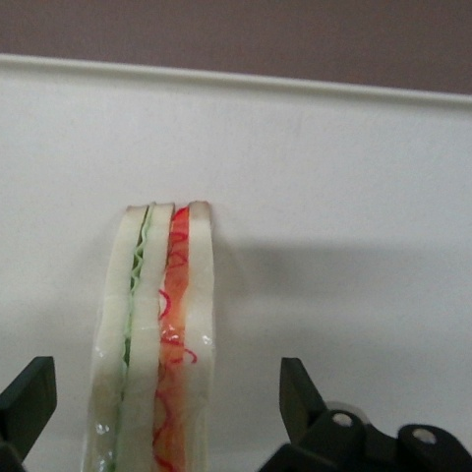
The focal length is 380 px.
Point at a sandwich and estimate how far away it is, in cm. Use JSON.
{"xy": [159, 334], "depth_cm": 14.2}
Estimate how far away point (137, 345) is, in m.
0.140
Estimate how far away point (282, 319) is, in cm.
22.5
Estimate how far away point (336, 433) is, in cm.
9.9
